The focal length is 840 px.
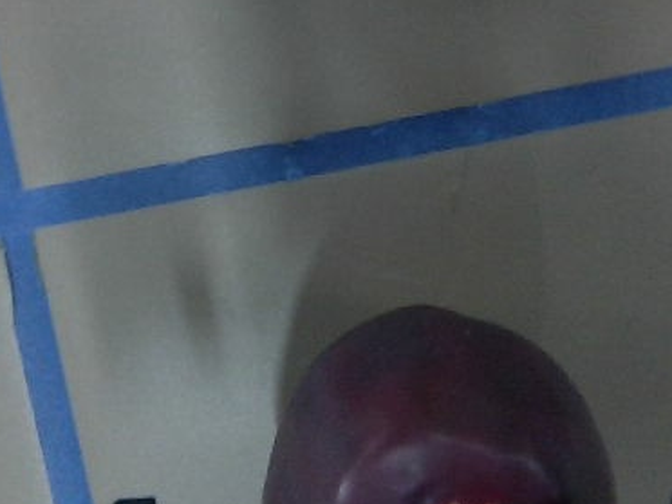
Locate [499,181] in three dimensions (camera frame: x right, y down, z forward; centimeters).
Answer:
(4.1, -1.8, 20.8)

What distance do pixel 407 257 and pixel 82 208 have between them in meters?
0.08

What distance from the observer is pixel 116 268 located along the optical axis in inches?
8.25

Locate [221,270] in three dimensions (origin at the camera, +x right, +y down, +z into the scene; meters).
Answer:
(-0.029, 0.004, 0.210)

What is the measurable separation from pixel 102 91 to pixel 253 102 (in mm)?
37

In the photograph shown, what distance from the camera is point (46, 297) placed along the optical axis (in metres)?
0.21

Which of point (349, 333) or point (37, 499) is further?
point (37, 499)

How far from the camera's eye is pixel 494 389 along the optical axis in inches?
6.26

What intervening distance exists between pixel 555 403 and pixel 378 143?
76 mm

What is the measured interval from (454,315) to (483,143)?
44 millimetres

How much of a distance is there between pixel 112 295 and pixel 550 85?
0.12 meters

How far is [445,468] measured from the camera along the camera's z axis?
149mm

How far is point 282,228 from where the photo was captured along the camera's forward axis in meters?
0.21

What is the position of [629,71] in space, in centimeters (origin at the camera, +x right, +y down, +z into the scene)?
(7.2, -4.5, 20.4)

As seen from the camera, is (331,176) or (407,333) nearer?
(407,333)

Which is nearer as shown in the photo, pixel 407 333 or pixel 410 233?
pixel 407 333

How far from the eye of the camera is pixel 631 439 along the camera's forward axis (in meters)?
0.22

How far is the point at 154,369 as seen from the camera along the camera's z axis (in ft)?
0.70

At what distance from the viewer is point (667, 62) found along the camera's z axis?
20.4 cm

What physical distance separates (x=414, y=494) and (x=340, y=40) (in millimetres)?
108

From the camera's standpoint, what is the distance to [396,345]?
174 millimetres
